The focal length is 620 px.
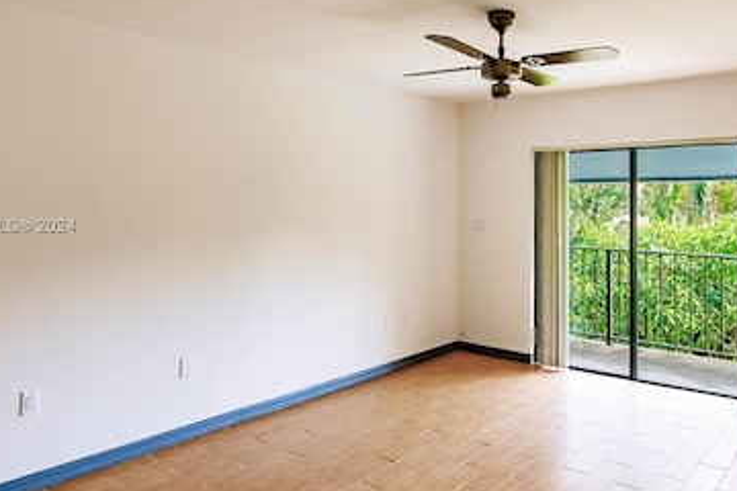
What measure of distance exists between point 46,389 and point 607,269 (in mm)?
4285

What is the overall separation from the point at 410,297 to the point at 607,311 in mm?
1837

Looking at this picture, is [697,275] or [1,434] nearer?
[1,434]

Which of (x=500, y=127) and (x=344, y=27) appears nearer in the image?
(x=344, y=27)

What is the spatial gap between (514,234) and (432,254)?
2.61 feet

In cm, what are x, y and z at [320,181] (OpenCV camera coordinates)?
(-34, -50, 482)

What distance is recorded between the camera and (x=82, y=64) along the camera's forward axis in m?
3.63

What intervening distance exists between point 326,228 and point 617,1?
2.79 metres

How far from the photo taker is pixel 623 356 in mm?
5457

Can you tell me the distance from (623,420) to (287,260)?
2.60 meters

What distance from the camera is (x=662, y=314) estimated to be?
17.4 ft

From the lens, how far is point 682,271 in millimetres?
5135

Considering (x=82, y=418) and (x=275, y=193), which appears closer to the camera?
(x=82, y=418)

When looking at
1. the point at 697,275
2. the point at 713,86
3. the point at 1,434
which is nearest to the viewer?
the point at 1,434

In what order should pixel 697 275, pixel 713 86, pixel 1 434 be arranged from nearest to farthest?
pixel 1 434 → pixel 713 86 → pixel 697 275

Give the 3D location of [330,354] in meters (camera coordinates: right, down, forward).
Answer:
(-0.26, 0.85, 4.98)

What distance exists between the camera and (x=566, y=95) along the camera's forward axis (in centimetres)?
504

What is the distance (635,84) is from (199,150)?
3.25 m

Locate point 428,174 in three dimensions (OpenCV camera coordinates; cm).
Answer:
(58, -66, 569)

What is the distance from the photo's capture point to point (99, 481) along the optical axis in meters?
3.62

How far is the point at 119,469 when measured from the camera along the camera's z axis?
148 inches

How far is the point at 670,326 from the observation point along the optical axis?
17.4ft

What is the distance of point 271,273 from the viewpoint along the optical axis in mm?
4553
